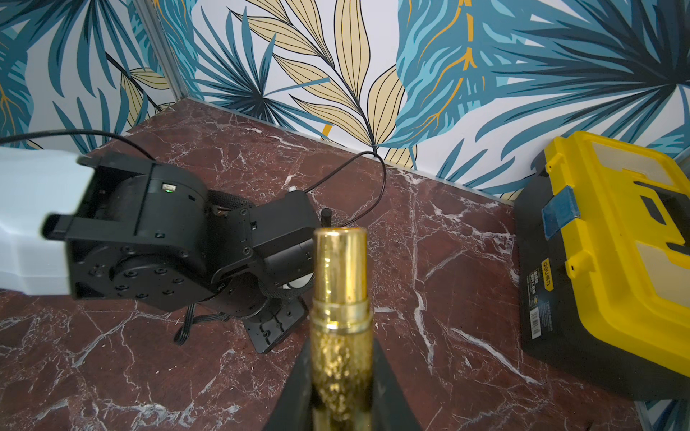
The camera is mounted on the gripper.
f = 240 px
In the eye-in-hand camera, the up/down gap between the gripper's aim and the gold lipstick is 4.3cm up.
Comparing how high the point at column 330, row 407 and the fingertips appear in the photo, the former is lower.
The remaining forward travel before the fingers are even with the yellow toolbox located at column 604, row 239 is 18.6cm.
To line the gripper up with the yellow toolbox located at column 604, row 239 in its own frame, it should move 31.7cm right and 6.8cm down.
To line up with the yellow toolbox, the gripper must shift right.
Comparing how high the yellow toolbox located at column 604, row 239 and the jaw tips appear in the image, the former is higher.
